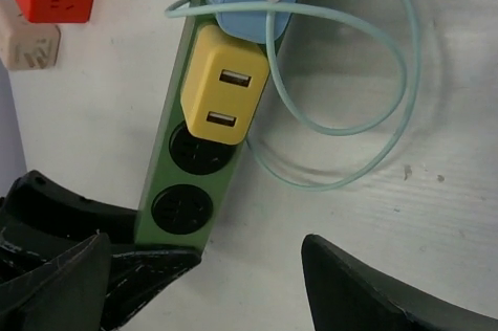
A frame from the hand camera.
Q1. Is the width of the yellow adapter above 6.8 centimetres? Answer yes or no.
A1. No.

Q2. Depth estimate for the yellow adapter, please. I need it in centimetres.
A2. Roughly 15.9 centimetres.

